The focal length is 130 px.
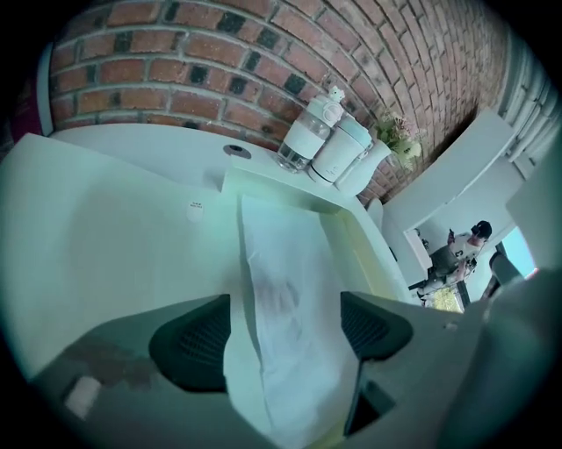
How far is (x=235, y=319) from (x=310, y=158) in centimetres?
31.2

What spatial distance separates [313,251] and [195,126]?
0.36 m

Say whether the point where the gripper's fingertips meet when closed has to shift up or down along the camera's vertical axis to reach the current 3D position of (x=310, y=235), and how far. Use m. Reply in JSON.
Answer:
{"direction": "up", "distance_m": 0.040}

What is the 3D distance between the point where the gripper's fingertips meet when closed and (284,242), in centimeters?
6.8

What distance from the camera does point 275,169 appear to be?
26.9cm

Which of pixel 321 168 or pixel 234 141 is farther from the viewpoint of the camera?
pixel 321 168

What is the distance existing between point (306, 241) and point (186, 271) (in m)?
0.15

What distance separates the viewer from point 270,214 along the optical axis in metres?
0.18

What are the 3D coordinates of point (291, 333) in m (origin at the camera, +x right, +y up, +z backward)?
(0.008, -0.102, -0.106)

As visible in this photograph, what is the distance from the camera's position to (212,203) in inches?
5.65

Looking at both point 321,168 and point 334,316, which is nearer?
point 334,316

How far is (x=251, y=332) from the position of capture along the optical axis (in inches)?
3.60

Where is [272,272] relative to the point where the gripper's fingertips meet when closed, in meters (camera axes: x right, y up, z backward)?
(-0.020, 0.005, -0.026)

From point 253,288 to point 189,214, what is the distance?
3.95 inches

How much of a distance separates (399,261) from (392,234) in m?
0.19

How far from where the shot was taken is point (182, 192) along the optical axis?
0.13 metres

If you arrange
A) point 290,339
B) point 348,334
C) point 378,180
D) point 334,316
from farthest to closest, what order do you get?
1. point 378,180
2. point 334,316
3. point 290,339
4. point 348,334

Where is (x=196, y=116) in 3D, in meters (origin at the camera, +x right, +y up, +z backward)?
(-0.188, 0.239, -0.203)

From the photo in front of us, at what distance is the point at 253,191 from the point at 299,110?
0.27 meters

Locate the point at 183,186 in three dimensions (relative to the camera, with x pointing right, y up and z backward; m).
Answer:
(-0.123, 0.050, -0.135)

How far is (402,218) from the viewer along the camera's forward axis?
2.282 feet

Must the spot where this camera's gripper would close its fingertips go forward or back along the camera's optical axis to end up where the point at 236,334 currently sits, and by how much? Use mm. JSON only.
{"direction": "back", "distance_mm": 24}

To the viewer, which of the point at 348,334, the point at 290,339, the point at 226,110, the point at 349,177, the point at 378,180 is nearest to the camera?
the point at 348,334

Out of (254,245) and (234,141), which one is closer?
(254,245)

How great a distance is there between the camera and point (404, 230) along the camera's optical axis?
68.7 centimetres

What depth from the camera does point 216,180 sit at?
0.551 ft

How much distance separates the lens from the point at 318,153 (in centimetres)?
30.8
